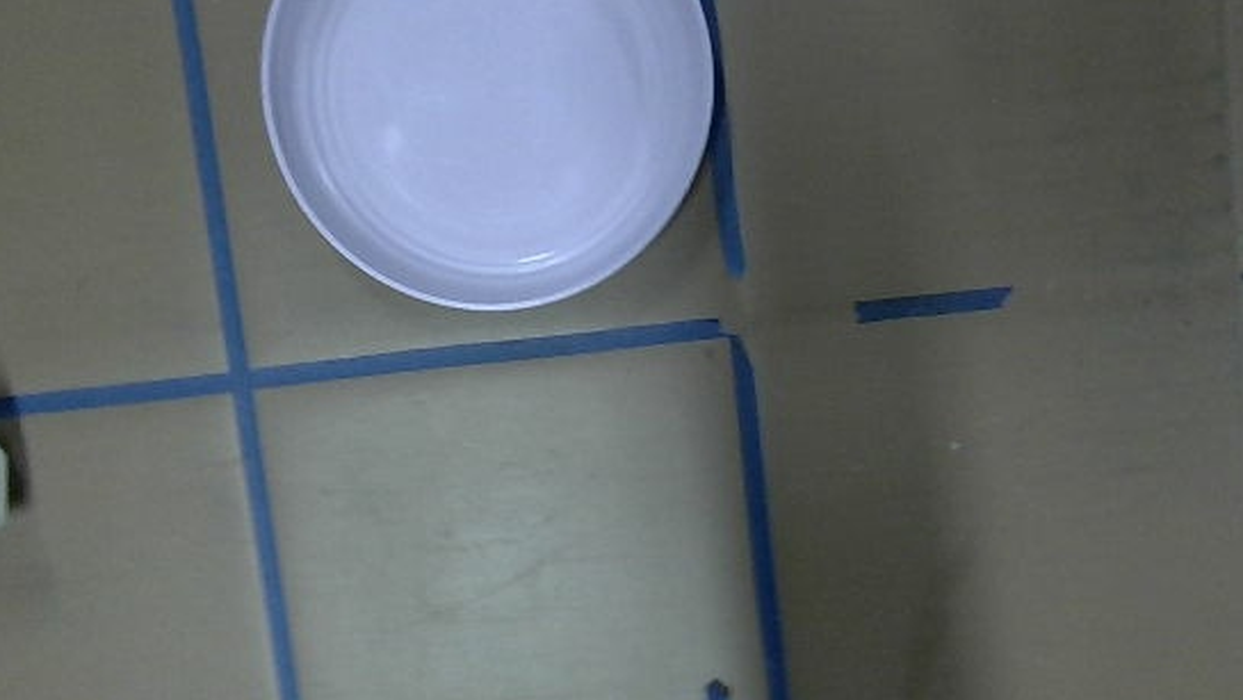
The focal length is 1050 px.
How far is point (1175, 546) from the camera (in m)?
0.512
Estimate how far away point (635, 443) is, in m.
0.508
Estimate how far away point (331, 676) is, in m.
0.521
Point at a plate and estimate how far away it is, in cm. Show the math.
Pixel: (486, 58)
Edges: (263, 78), (712, 78)
Apparent span = 712 − 263 = 449 px
Actual span ≈ 19.9 cm
Depth = focal length × actual span / apparent span = 1050 × 19.9 / 449 = 46.5 cm
